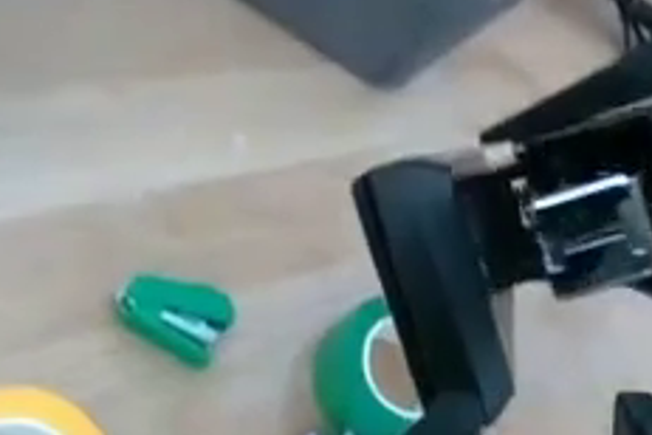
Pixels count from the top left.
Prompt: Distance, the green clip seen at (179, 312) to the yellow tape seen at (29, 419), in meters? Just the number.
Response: 0.065

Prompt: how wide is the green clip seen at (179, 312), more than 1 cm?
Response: yes

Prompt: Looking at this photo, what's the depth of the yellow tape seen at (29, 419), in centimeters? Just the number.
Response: 27.5

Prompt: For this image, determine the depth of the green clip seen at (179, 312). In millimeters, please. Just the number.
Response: 324

